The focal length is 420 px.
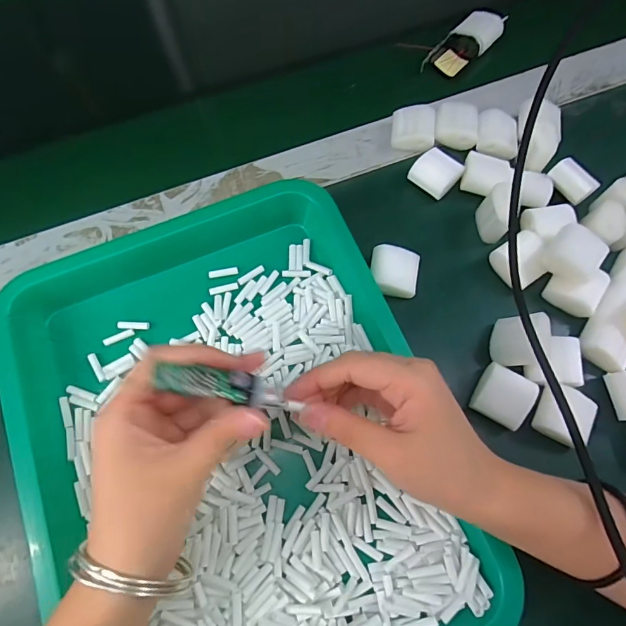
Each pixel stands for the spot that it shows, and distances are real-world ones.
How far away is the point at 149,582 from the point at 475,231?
32.7cm

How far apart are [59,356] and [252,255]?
0.16 metres

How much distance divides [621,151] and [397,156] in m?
0.19

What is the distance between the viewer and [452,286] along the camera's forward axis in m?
0.35

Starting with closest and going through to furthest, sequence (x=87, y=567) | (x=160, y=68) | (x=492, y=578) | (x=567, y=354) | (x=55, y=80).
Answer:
(x=87, y=567), (x=492, y=578), (x=567, y=354), (x=55, y=80), (x=160, y=68)

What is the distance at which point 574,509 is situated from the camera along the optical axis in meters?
0.22

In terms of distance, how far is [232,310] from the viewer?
31.7 centimetres

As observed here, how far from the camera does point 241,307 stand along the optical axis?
31.8cm

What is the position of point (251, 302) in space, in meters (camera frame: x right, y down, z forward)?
(-0.048, -0.008, 0.320)

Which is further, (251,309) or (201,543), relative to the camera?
(251,309)

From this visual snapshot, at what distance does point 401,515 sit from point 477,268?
20.0 centimetres

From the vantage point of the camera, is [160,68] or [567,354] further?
[160,68]

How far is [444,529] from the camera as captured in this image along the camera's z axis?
0.26 meters

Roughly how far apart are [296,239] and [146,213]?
0.432 feet

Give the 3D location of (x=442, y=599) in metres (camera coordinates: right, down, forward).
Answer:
(0.077, 0.169, 0.244)

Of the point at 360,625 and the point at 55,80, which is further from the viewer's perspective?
the point at 55,80

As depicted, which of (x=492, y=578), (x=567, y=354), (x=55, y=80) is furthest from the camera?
(x=55, y=80)

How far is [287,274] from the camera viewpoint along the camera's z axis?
32.8 cm

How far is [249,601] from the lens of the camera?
0.25 metres

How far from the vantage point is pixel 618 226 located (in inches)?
12.34

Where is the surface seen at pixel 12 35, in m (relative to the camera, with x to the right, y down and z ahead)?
(-0.618, -0.570, 0.857)

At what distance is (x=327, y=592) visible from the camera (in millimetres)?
252

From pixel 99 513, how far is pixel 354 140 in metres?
0.34
